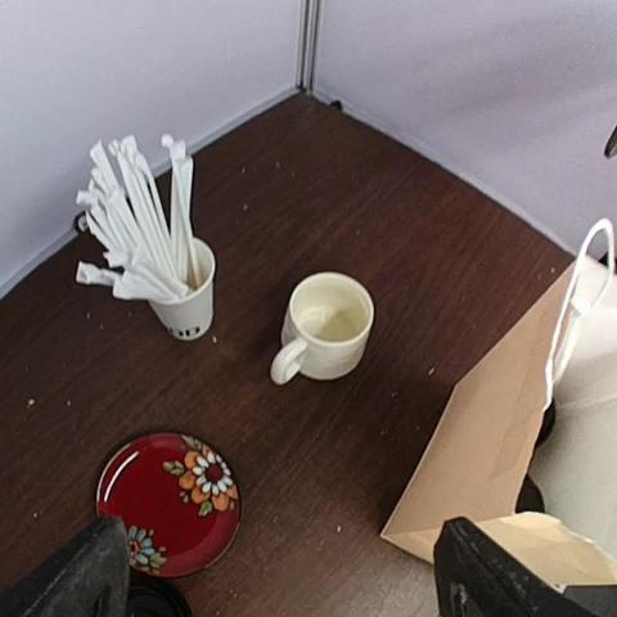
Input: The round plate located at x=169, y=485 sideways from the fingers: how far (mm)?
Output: 122 millimetres to the left
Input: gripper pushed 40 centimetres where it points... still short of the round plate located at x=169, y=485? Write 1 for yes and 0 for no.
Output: 0
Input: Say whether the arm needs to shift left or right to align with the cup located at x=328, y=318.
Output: right
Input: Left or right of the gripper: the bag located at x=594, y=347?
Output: right
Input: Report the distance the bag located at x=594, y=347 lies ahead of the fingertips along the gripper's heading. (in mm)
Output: about 222 millimetres
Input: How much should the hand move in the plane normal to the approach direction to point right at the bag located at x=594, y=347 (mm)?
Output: 282 millimetres to the right; 67 millimetres down
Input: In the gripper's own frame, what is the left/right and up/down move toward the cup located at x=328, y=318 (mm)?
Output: 54 millimetres to the right; 123 millimetres down
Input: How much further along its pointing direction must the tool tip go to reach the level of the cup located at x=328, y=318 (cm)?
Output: about 41.3 centimetres
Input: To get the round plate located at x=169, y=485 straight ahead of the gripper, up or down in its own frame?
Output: down
